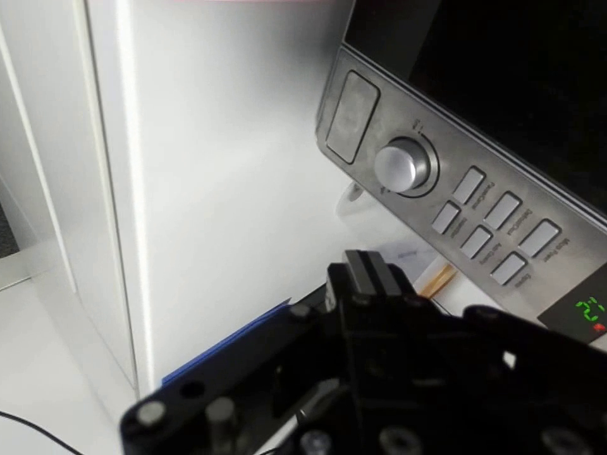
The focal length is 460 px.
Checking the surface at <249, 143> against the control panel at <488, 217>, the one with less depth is the control panel at <488, 217>.
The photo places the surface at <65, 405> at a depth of 131.7 centimeters.
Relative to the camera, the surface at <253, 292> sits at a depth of 51.3 centimeters.
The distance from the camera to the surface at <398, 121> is 27.6 centimeters.
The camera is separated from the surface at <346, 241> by 61.5 centimeters.
